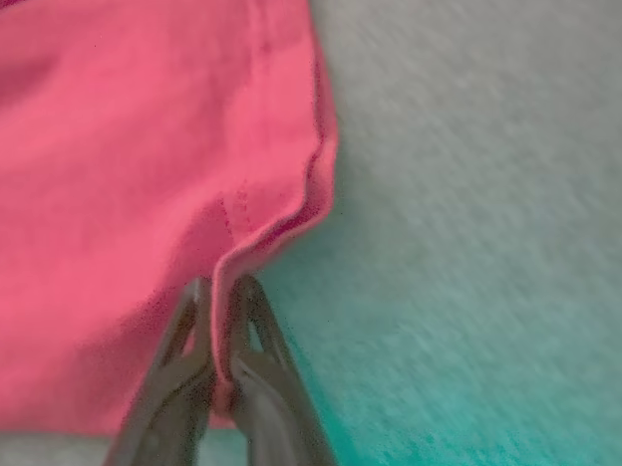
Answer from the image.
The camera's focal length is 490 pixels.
Q1. what is distance of pixel x=360, y=256 to the camera
A1. 110 mm

Q2. How far is pixel x=59, y=232 from me, looking through this camera?
A2. 110 mm

Q3. Can you estimate how far pixel x=348, y=362 is from pixel x=550, y=296?
A3. 39 mm

Q4. Measure the straight-line distance from pixel x=360, y=256 to pixel x=483, y=359.
A4. 31 mm

Q5. How far is pixel x=483, y=370 from me, looking through this camera?
A5. 95 mm

